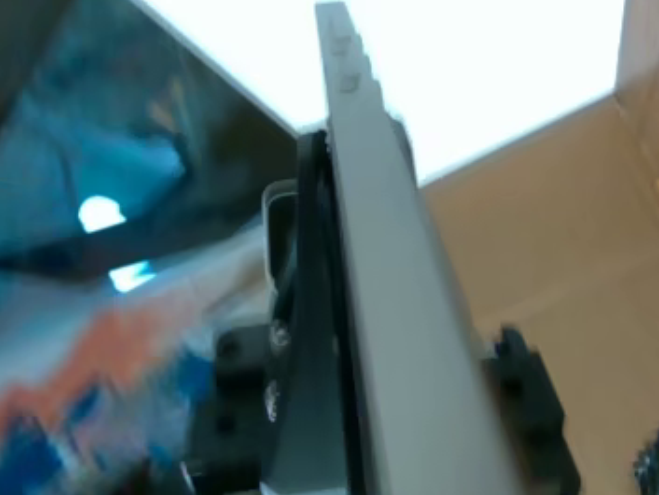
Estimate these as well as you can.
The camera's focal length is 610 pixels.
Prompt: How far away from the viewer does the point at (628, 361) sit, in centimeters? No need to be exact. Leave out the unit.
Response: 71

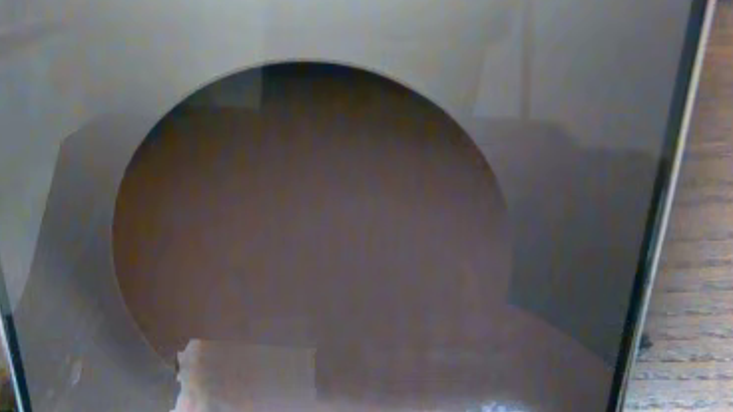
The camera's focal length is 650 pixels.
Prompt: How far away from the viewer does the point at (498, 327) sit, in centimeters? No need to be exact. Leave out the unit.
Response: 8

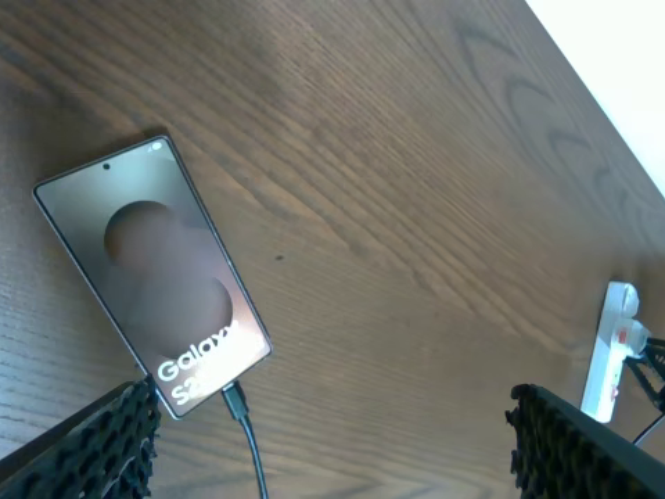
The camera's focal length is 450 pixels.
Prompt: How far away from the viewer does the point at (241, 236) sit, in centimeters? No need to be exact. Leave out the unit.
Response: 31

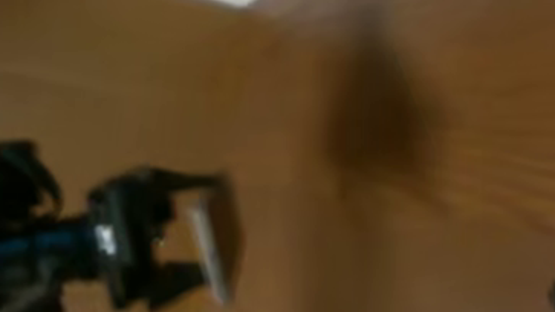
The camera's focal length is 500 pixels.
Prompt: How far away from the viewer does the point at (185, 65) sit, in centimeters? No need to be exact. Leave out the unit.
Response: 98

